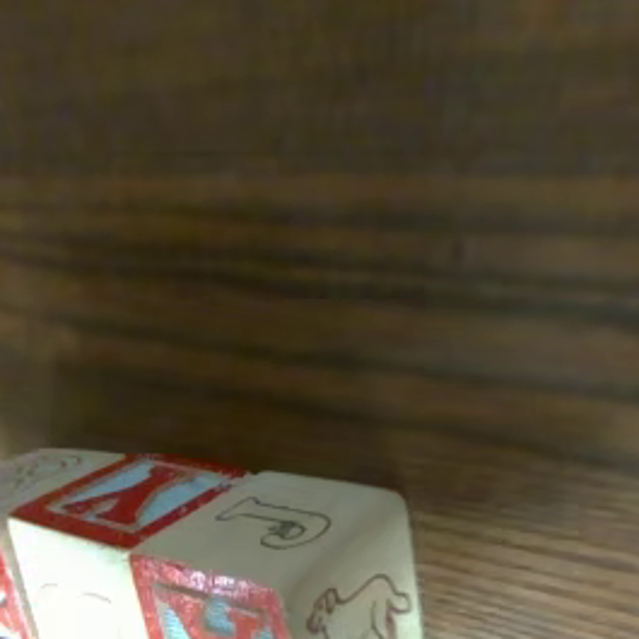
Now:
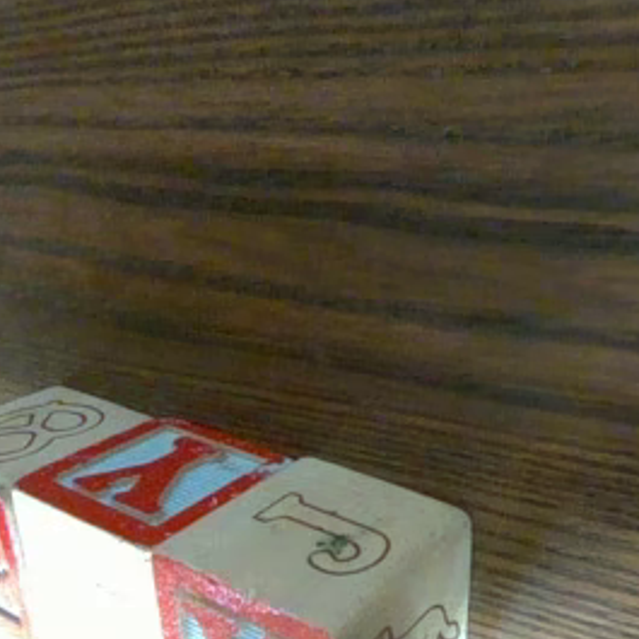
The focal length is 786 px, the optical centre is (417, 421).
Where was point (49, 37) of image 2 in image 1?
out of view
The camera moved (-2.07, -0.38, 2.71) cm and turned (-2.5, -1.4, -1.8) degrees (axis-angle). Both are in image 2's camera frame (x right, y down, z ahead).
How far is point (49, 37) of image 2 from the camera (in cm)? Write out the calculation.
Same point in image 1: out of view, so can't triangulate
Estimated depth ≈ 12.2 cm
